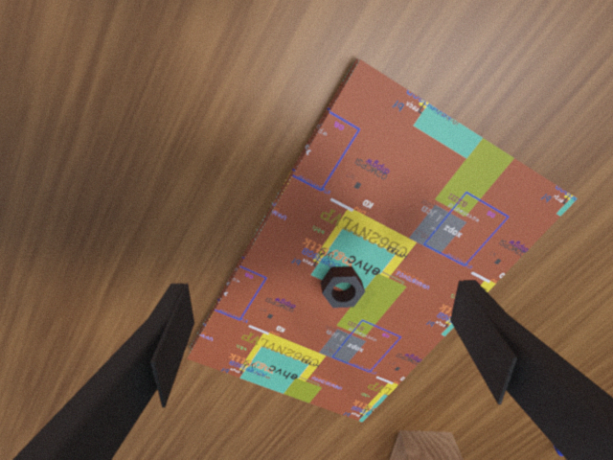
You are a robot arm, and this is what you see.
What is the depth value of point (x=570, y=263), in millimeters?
approx. 217 mm
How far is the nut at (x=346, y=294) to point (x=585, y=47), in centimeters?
approx. 15.3 cm
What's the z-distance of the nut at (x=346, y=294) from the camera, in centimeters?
approx. 20.0 cm
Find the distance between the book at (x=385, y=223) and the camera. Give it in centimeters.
approx. 18.7 cm
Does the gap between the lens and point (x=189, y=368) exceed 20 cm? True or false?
true
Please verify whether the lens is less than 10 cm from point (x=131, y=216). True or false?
false
